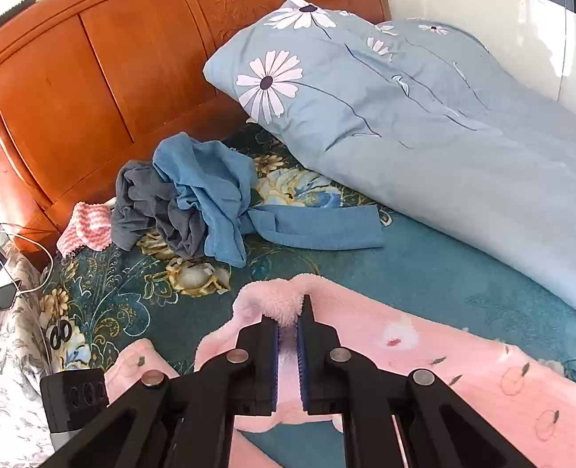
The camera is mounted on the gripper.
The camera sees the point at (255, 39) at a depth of 0.50 metres.
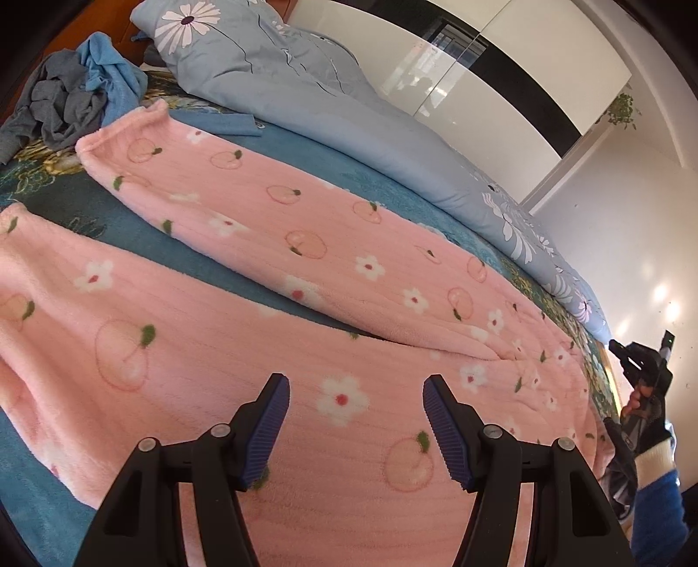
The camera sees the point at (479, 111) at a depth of 1.26 metres.
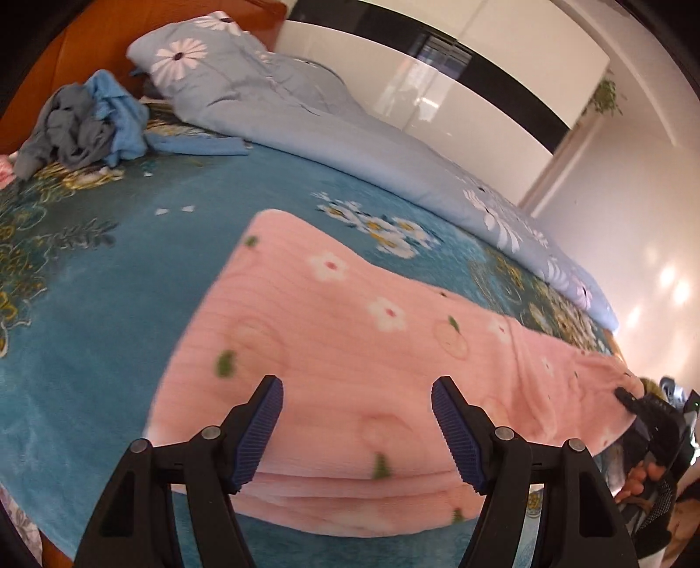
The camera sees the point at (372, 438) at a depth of 0.13 metres.
